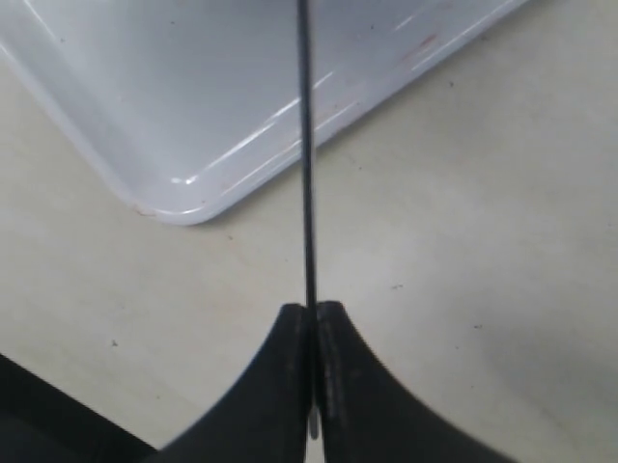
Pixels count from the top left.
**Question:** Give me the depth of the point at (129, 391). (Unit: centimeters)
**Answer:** That's 25.5 centimeters.

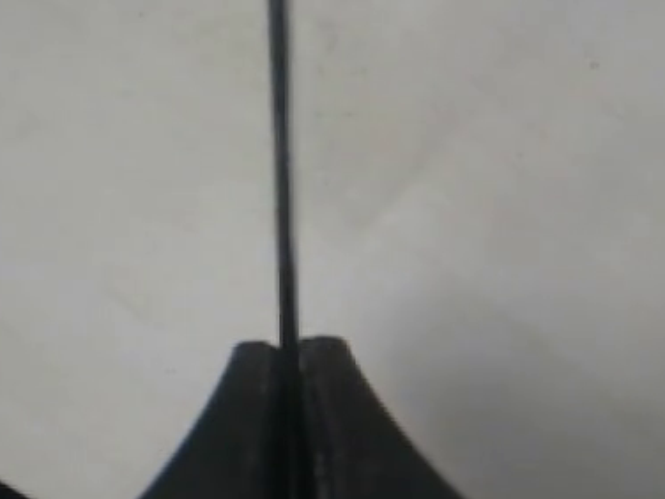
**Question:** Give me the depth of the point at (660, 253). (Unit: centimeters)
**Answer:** That's 15.0 centimeters.

